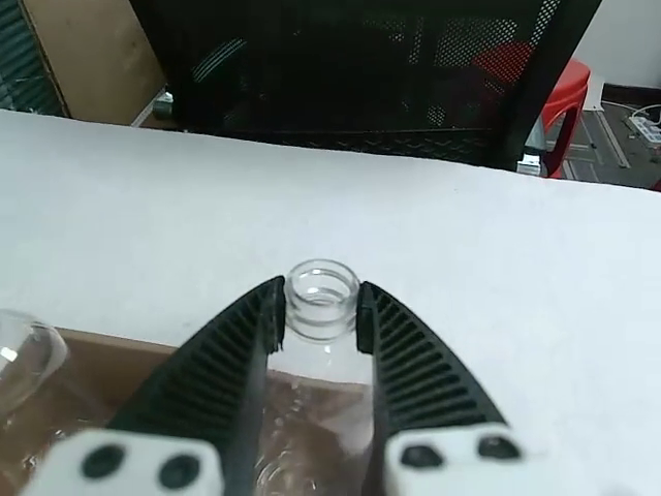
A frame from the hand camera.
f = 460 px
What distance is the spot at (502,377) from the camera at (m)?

0.259 m

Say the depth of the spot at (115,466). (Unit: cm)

7.2 cm

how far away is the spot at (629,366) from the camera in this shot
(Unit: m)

0.268 m

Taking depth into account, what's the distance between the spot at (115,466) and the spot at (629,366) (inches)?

11.2 in

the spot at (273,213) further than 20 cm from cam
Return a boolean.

true

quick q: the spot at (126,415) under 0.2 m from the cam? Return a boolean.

true

